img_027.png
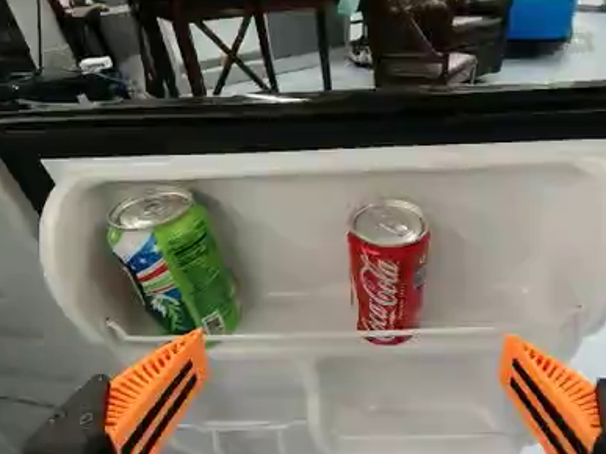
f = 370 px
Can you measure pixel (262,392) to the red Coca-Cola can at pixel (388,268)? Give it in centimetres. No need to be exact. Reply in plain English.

A straight line from pixel (262,392) to the red Coca-Cola can at pixel (388,268) would be 18 cm long.

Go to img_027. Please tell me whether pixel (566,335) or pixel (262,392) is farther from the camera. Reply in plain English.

Of pixel (566,335) and pixel (262,392), the one with the larger depth is pixel (262,392).

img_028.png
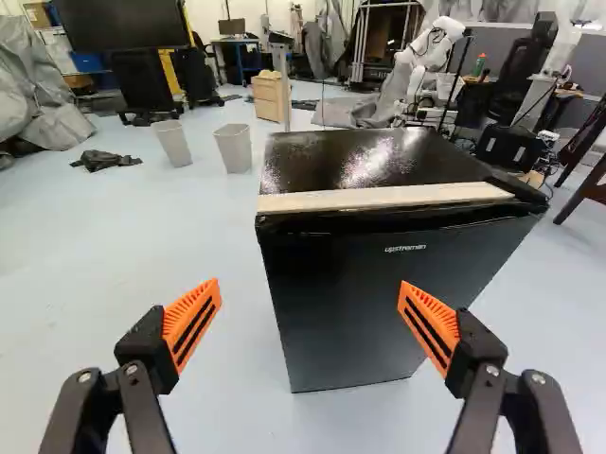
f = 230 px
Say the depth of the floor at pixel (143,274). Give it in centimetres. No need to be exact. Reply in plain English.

The floor at pixel (143,274) lies at roughly 126 cm from the camera.

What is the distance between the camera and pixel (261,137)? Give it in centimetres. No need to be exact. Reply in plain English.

The z-distance from the camera to pixel (261,137) is 293 cm.

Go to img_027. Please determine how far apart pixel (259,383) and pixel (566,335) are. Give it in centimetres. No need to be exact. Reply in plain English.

The segment joining pixel (259,383) and pixel (566,335) has a length of 25 cm.

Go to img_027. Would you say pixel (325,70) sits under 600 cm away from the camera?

Yes

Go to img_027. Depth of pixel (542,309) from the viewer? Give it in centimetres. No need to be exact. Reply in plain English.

The photo places pixel (542,309) at a depth of 28 cm.

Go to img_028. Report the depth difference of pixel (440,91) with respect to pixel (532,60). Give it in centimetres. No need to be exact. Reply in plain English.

Pixel (440,91) sits deeper in the scene than pixel (532,60), by 48 cm.

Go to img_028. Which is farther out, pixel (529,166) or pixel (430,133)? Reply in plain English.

Out of pixel (529,166) and pixel (430,133), the one further from the camera is pixel (529,166).

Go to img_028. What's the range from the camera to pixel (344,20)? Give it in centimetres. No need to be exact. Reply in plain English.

From the look of it, pixel (344,20) is 528 cm from the camera.

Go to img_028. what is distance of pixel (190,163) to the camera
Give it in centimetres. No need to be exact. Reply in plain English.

Measured from the camera, pixel (190,163) is 231 cm away.

